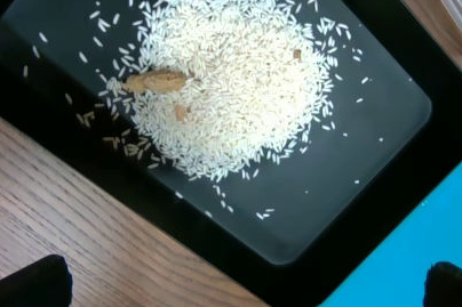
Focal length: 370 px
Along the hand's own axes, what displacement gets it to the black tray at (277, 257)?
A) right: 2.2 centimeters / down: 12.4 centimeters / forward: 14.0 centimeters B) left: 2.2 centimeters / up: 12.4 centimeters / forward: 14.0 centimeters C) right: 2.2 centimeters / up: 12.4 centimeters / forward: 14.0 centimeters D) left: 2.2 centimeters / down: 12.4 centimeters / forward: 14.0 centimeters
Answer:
A)
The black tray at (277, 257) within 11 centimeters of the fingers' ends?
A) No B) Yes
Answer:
A)
